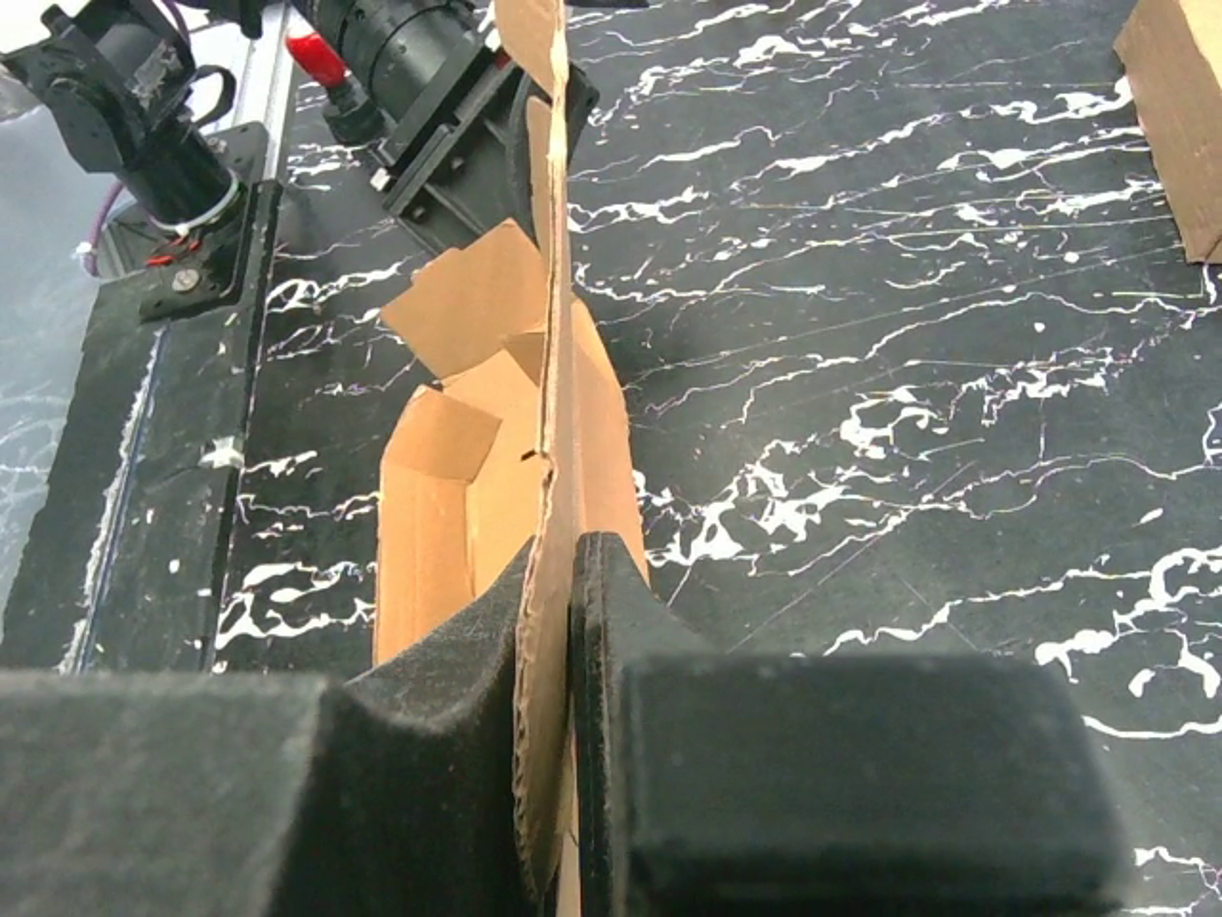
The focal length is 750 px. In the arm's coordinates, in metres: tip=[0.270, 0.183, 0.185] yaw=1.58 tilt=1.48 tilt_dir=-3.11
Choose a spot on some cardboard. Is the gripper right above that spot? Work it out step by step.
Cardboard: at (1169, 46)
Where the gripper would land: (670, 753)
Offset right in the image ≈ 0.281 m
Offset up in the image ≈ 0.319 m
Image right, in the arm's axes = (cos(yaw), sin(yaw)) = (cos(1.58), sin(1.58)) = (-0.009, 1.000)
Image up, in the arm's axes = (-sin(yaw), cos(yaw)) = (-1.000, -0.009)
Move = offset right * image right + offset up * image up = 0.281 * (-0.009, 1.000) + 0.319 * (-1.000, -0.009) = (-0.322, 0.278) m
New position = tip + move = (0.270, 0.183) + (-0.322, 0.278) = (-0.052, 0.461) m
Length of the move = sqrt((-0.322)^2 + 0.278^2) = 0.425 m
Lined up (within 0.02 m)? 0.425 >= 0.02, so no
